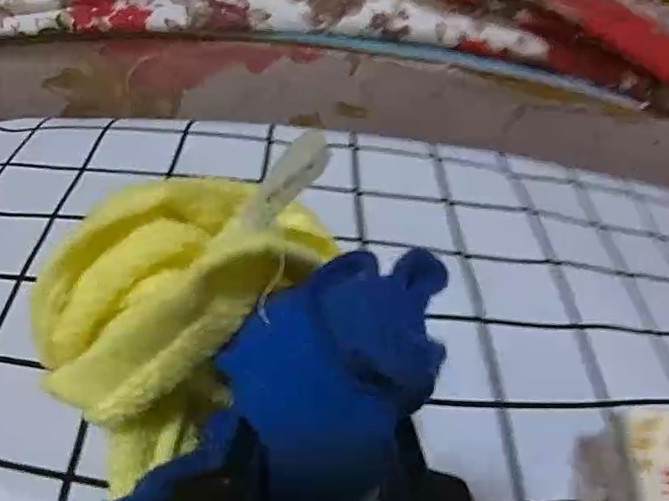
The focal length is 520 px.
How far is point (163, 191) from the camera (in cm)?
12.0
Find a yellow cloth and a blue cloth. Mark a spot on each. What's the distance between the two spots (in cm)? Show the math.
Yellow cloth: at (150, 286), depth ≈ 10.8 cm
Blue cloth: at (336, 355), depth ≈ 10.4 cm
Difference in the image plane ≈ 4.2 cm
Depth difference = 10.8 - 10.4 = 0.4 cm
Straight-line distance = sqrt(difference in the image plane^2 + depth difference^2) = sqrt(4.2^2 + 0.4^2) = 4.2 cm
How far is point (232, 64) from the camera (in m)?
0.305
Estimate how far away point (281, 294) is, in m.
0.115
